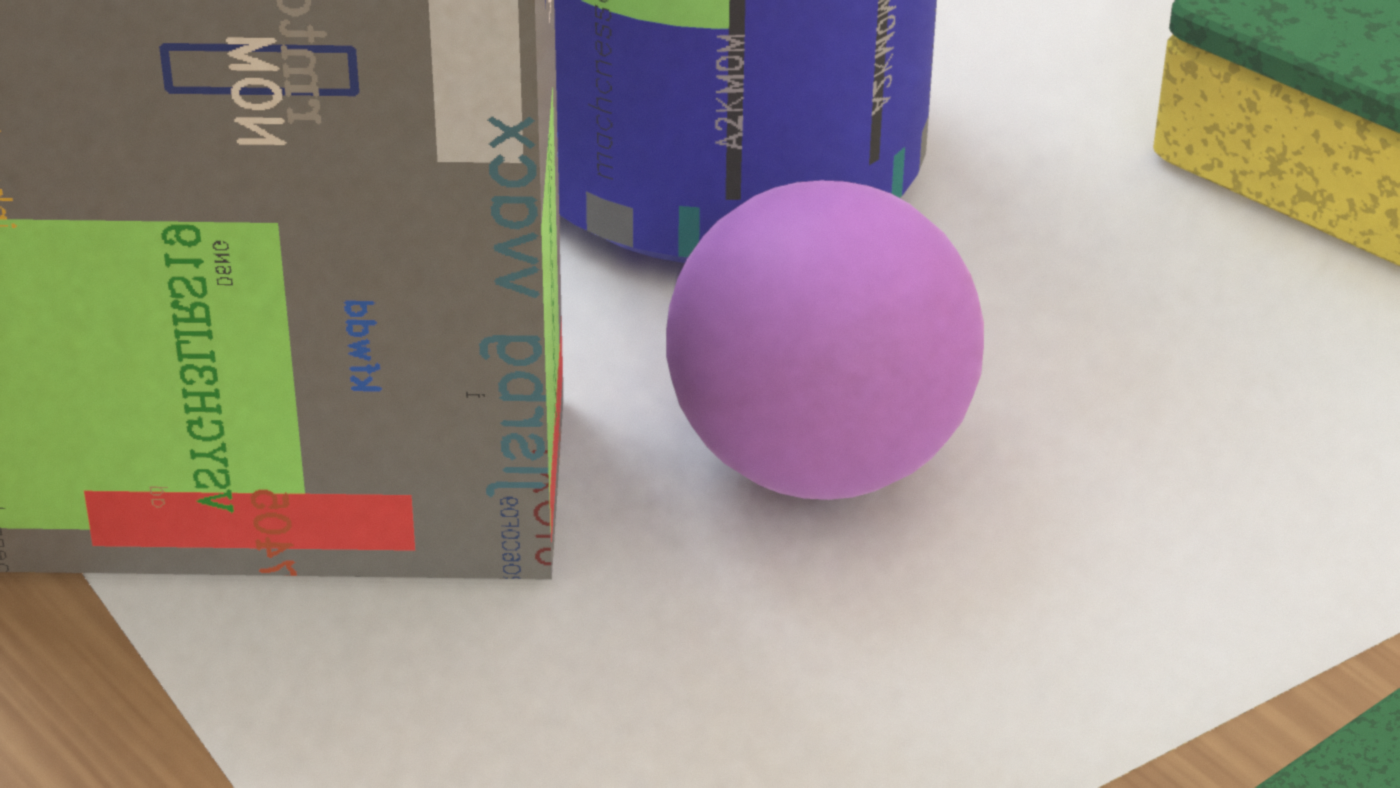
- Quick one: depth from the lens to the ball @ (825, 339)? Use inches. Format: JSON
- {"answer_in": 16.4}
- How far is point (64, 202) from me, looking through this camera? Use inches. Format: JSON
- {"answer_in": 15.4}
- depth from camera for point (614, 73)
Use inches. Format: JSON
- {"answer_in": 18.2}
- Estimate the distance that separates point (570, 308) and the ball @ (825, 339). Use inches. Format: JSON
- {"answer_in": 2.9}
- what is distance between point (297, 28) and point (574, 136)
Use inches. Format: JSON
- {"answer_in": 4.2}
